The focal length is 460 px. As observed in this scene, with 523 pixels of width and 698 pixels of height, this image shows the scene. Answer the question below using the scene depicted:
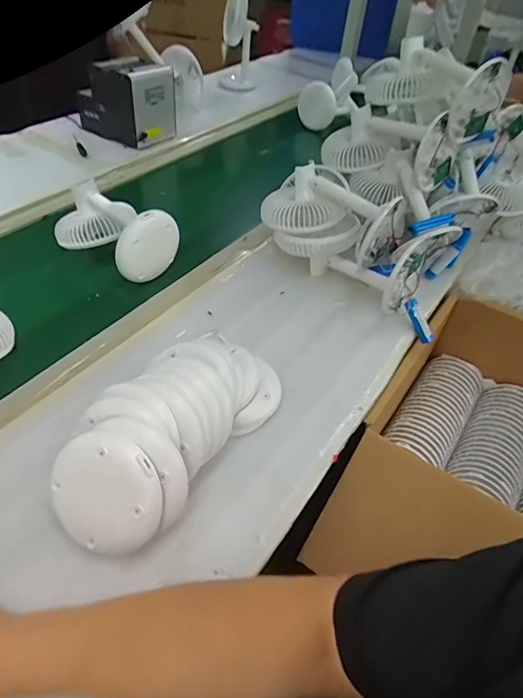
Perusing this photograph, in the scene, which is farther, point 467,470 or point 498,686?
point 467,470

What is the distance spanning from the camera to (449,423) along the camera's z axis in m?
0.785

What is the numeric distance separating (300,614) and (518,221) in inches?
29.72

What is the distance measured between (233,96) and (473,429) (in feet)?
4.070

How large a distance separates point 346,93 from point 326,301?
3.018 feet

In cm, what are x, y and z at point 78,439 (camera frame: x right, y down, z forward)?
(-16.2, 8.1, 40.4)

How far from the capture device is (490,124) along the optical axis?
0.706 m

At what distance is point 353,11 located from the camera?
5.075ft

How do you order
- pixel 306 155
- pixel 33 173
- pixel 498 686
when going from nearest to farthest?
pixel 498 686 → pixel 33 173 → pixel 306 155

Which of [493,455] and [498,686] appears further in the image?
[493,455]

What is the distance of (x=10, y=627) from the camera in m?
0.323

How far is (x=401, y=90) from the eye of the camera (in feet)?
2.473

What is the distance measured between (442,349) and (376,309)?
0.270 meters

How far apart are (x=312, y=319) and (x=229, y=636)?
0.431 meters

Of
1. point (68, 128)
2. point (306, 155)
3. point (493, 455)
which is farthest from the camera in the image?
point (306, 155)

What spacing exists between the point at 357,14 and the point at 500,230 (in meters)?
1.135

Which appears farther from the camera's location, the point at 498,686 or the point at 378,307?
the point at 378,307

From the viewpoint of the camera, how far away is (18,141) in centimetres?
100.8

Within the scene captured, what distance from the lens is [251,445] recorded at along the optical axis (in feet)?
1.721

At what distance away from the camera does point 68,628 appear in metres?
0.333

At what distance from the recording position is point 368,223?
26.81 inches

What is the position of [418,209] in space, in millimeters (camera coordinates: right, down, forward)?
(245, -217, 710)

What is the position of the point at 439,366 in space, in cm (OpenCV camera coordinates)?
(33.4, 3.3, 85.6)
